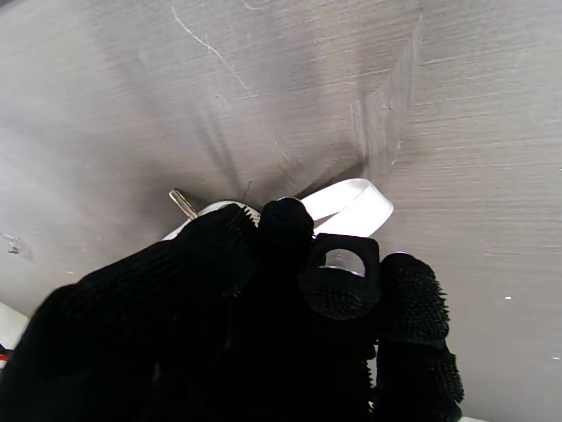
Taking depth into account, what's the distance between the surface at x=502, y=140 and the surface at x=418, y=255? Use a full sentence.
The Euclidean distance from the surface at x=502, y=140 to the surface at x=418, y=255 measures 4 inches.

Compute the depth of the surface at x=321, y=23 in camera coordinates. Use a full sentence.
The depth of the surface at x=321, y=23 is 6 inches.

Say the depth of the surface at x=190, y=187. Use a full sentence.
The surface at x=190, y=187 lies at roughly 10 inches from the camera.

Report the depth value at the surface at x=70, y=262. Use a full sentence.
The depth at the surface at x=70, y=262 is 18 inches.

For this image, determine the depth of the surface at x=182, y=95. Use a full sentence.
From where the picture was taken, the surface at x=182, y=95 is about 8 inches away.

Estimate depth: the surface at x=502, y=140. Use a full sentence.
The distance from the camera to the surface at x=502, y=140 comes out to 7 inches.

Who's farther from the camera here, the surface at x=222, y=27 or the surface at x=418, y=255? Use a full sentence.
Looking at the surface at x=222, y=27 and the surface at x=418, y=255, the one further back is the surface at x=418, y=255.

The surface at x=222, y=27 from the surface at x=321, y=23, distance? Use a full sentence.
The distance of the surface at x=222, y=27 from the surface at x=321, y=23 is about 2 inches.

